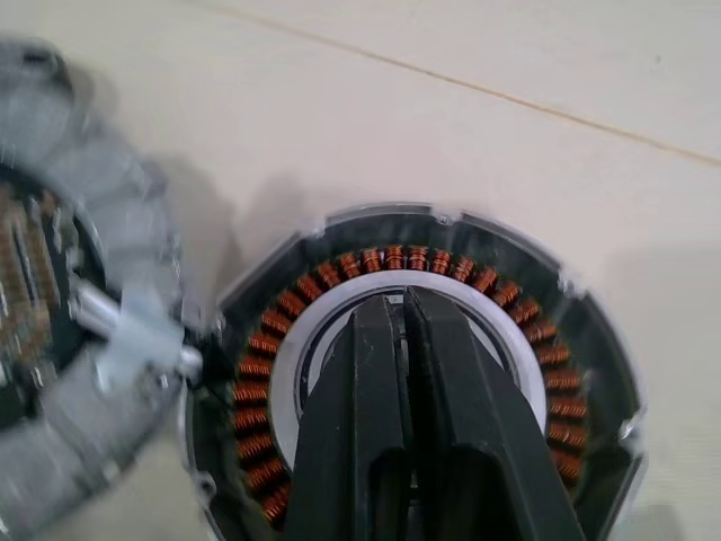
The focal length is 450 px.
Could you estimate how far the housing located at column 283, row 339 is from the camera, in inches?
4.7 inches
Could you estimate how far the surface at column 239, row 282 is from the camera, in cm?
11.9 centimetres
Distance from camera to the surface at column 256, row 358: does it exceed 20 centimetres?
no
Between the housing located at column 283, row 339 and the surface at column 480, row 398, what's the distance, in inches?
2.7 inches
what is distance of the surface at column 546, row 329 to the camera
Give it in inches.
4.2 inches
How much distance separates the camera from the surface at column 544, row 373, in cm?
10.6 centimetres
